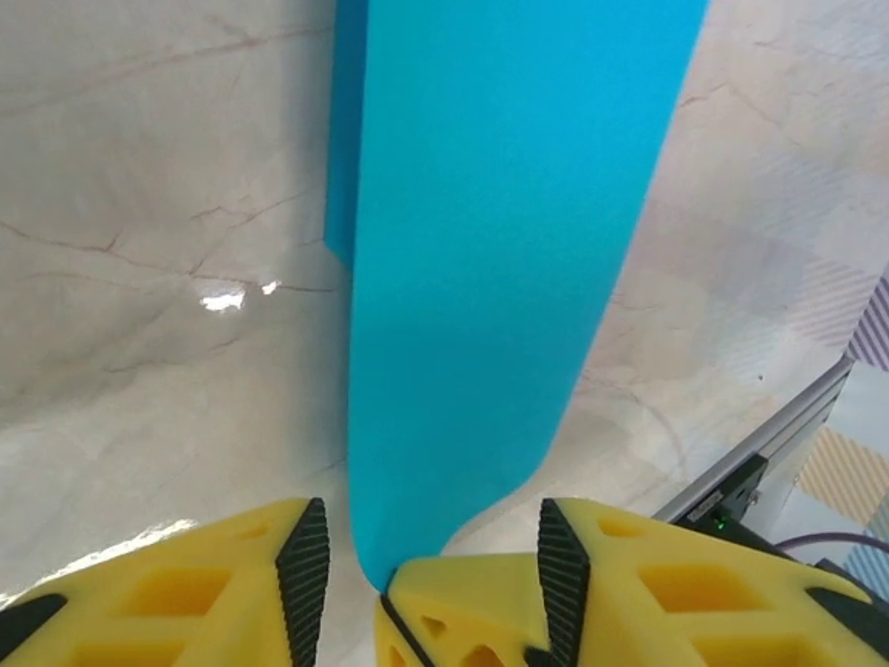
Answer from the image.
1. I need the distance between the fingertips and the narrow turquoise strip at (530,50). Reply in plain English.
The gap between the jaw tips and the narrow turquoise strip at (530,50) is about 3.9 in.
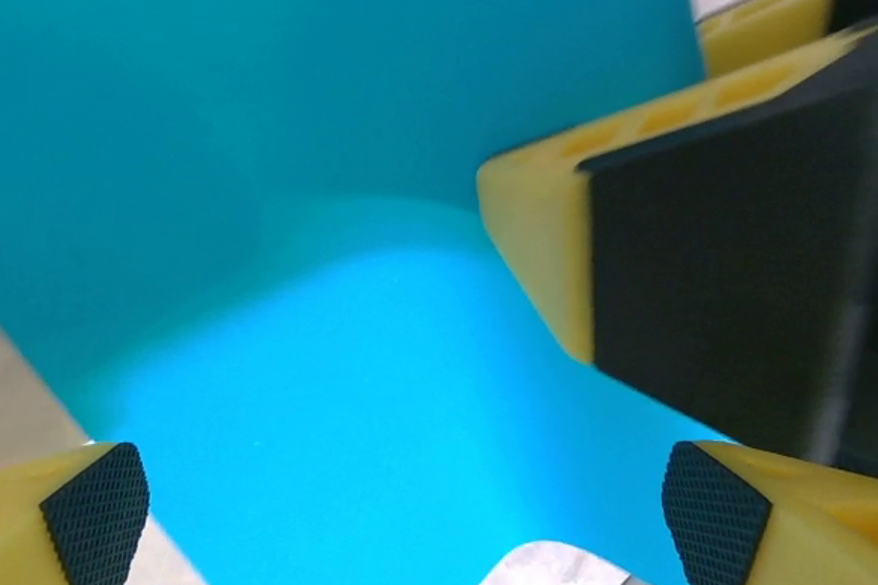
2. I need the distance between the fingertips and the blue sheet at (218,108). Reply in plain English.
The gap between the jaw tips and the blue sheet at (218,108) is about 2.7 in.
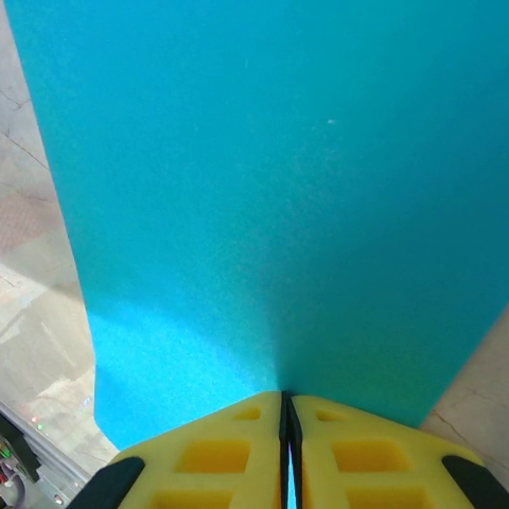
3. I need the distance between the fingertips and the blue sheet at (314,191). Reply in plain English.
The gap between the jaw tips and the blue sheet at (314,191) is about 2.2 in.
